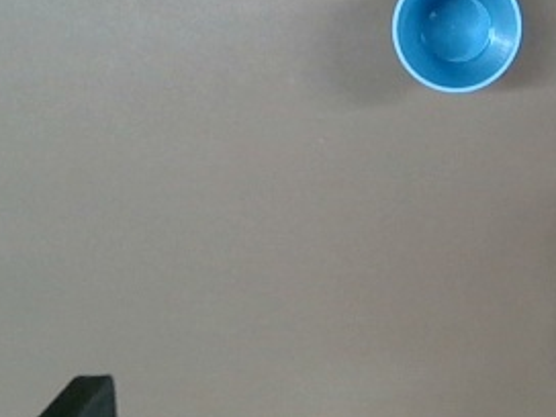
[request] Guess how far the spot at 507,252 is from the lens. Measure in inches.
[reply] 24.5 inches
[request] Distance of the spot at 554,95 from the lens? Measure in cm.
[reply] 58.7 centimetres
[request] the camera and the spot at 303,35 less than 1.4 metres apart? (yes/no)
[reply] yes
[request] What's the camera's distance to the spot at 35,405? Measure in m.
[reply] 0.732 metres
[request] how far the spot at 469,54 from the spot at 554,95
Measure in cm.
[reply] 7.5 centimetres
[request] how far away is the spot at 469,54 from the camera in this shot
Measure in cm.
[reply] 58.9 centimetres
